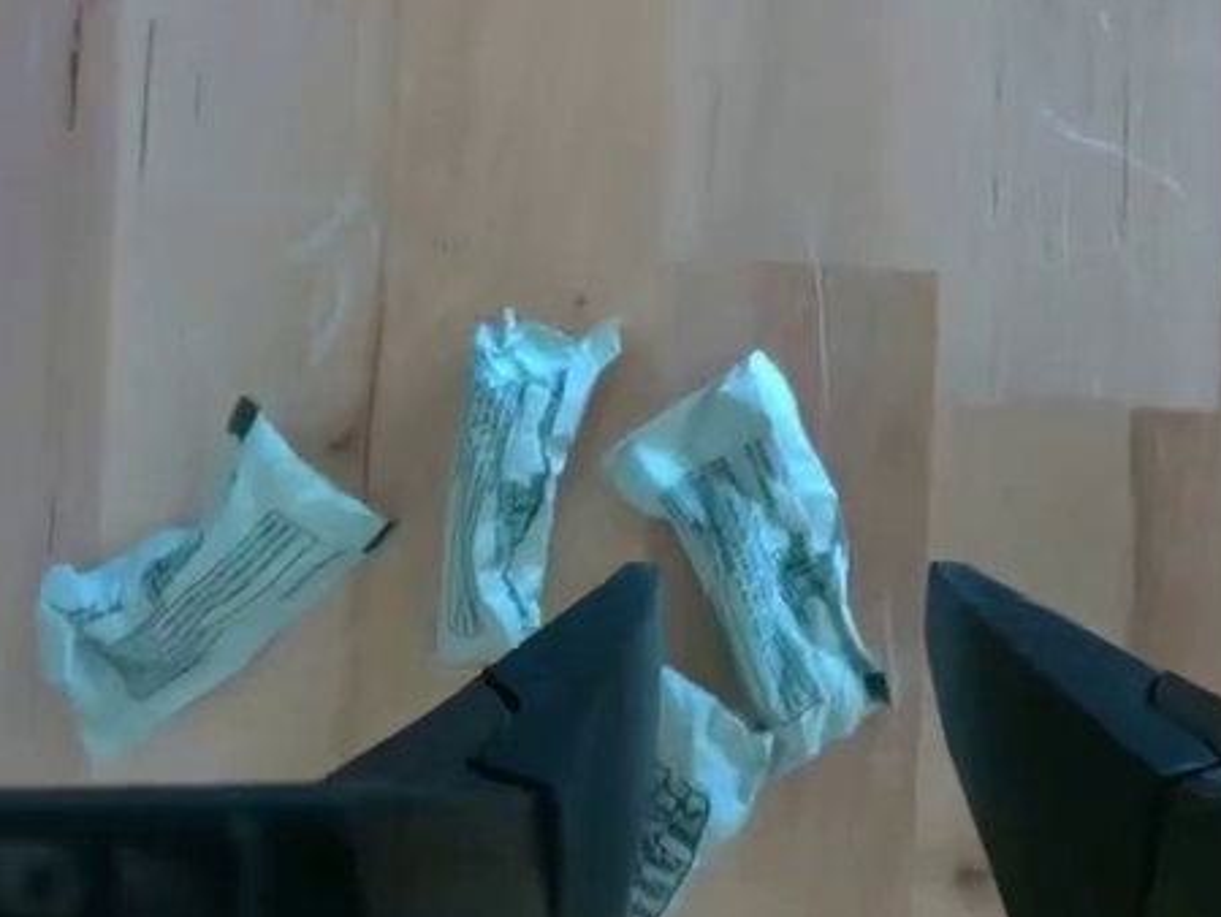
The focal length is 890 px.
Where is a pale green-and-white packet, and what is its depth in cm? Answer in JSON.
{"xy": [166, 617], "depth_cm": 13.0}
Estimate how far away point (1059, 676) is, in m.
0.077
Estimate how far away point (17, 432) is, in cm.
13.4
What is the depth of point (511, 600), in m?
0.127
